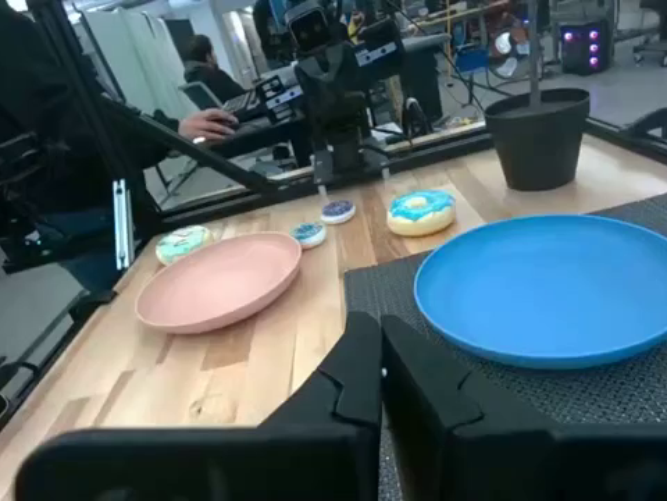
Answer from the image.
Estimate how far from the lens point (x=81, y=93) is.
0.690m
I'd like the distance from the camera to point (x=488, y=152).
0.721m
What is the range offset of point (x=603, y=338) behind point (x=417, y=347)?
0.217m
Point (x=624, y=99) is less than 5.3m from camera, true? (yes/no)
yes
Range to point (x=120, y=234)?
0.688m
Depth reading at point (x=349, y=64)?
0.533m
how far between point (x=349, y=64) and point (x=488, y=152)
0.302m
